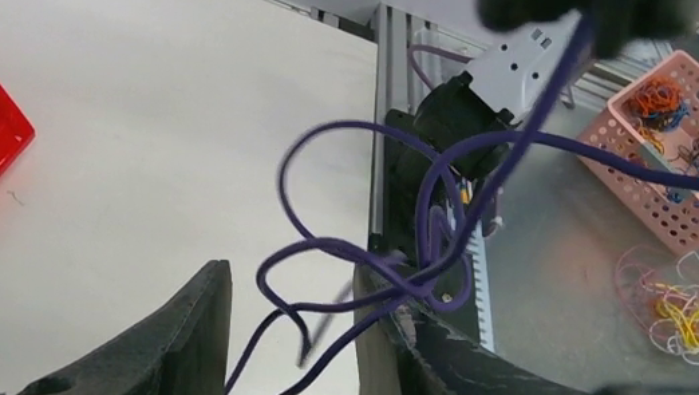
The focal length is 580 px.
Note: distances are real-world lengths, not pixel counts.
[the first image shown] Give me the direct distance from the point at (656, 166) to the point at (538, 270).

roughly 0.208 m

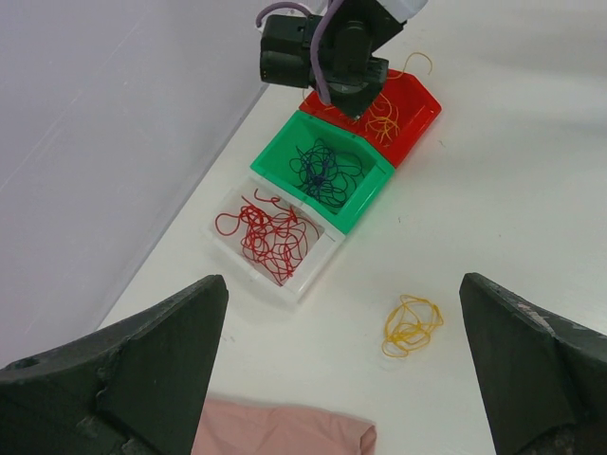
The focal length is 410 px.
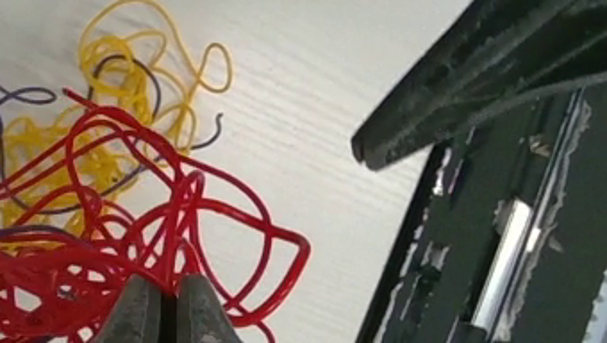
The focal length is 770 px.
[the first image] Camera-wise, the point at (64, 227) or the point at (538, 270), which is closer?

the point at (64, 227)

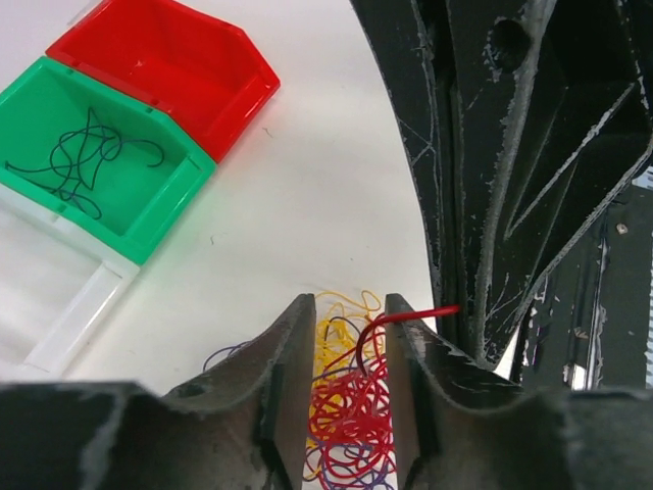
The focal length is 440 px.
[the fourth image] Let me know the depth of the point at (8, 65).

roughly 0.522 m

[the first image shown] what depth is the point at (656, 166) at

roughly 0.713 m

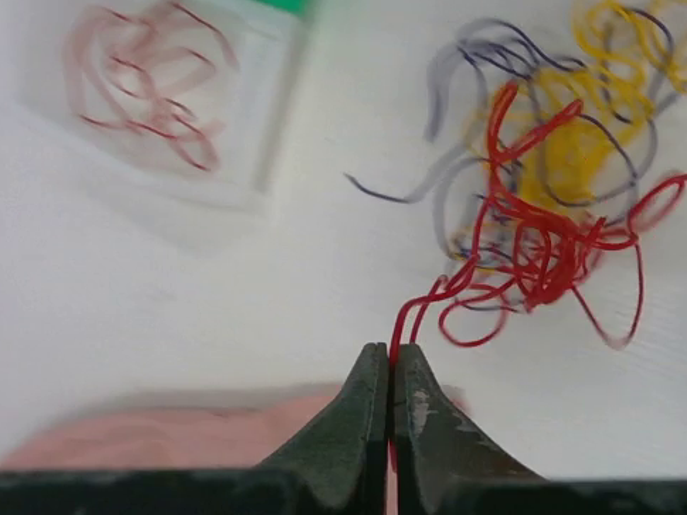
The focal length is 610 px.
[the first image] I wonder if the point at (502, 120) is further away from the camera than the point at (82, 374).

yes

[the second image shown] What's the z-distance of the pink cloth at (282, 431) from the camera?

roughly 0.503 m

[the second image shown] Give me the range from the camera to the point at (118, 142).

roughly 0.683 m

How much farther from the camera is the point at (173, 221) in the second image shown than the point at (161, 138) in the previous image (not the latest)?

0.365 m

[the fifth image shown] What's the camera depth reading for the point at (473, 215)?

roughly 0.344 m

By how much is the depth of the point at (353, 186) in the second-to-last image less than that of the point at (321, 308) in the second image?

0.106 m

